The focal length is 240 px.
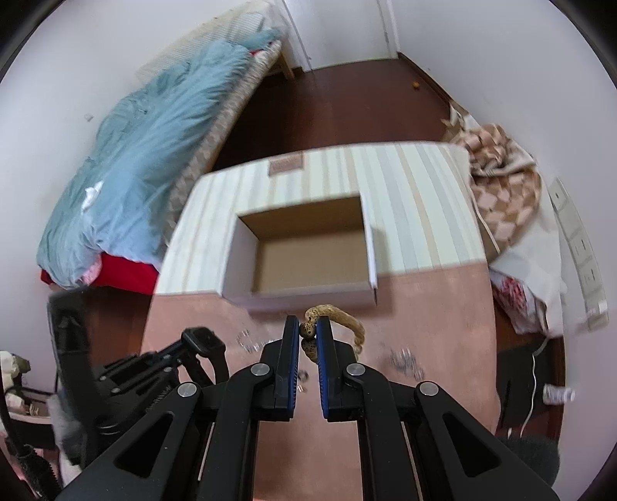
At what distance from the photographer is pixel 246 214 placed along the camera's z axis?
324 millimetres

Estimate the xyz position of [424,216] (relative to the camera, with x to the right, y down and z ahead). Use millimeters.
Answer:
(170, -65, 310)

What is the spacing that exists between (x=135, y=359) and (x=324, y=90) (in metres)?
1.905

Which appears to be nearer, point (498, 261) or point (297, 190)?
point (297, 190)

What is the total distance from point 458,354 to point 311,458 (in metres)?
0.214

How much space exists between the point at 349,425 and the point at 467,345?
0.550 ft

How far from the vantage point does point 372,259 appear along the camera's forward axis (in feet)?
0.764

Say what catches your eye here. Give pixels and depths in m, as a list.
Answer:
- striped cloth (417, 208): 0.319 m
- pink table (424, 308): 0.259 m

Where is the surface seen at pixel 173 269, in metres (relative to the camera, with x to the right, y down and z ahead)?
(-0.260, 0.015, 0.414)

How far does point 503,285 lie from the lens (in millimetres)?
482

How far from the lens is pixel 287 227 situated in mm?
346

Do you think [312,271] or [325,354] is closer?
[325,354]

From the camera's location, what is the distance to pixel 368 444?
4.4 centimetres

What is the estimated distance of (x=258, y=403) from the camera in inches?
2.52

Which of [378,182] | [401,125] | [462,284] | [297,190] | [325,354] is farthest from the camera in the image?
[401,125]

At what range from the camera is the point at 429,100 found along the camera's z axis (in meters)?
1.103

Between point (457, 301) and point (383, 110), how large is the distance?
1326 mm

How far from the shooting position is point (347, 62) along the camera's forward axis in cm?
165.8
